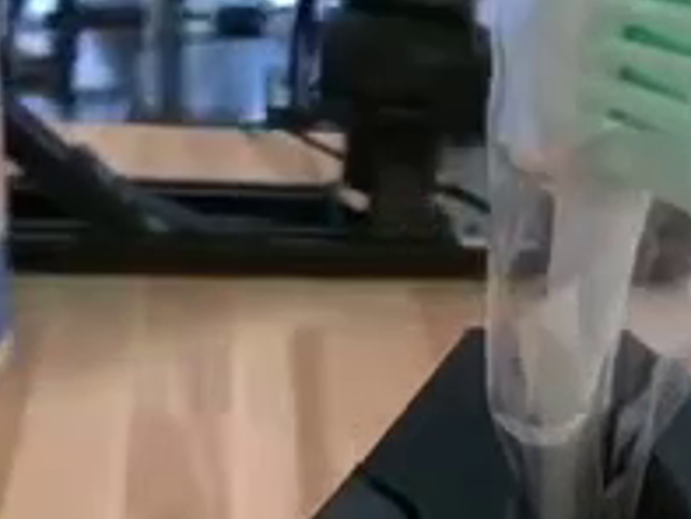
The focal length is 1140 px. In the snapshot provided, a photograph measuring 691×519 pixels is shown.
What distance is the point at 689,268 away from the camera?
8.0cm

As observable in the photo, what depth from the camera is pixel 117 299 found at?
583mm

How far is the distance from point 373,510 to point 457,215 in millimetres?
548

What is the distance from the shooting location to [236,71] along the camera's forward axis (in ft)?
8.907

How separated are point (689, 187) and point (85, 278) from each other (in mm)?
540

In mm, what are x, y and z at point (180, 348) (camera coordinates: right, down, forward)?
(-76, 41, 552)

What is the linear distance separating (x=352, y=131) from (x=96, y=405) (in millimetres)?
188

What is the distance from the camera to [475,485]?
74mm

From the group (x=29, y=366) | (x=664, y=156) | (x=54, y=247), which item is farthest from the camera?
(x=54, y=247)

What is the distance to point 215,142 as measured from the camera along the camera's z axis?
73.1cm

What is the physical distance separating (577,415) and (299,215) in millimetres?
563

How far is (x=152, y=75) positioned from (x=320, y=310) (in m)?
2.172

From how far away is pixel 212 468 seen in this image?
1.578 ft

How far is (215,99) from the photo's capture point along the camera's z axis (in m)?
2.582

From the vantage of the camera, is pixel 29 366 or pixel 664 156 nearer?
pixel 664 156

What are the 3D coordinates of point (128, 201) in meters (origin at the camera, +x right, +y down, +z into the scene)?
(-0.109, -0.030, 0.593)

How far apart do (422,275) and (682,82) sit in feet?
1.774

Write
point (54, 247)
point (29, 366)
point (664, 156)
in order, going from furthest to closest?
point (54, 247), point (29, 366), point (664, 156)

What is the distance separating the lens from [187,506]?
46.0 cm

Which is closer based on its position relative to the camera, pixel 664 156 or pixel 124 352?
pixel 664 156

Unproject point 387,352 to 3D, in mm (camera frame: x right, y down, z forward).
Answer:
(22, 44, 560)

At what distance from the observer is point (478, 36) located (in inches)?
20.81
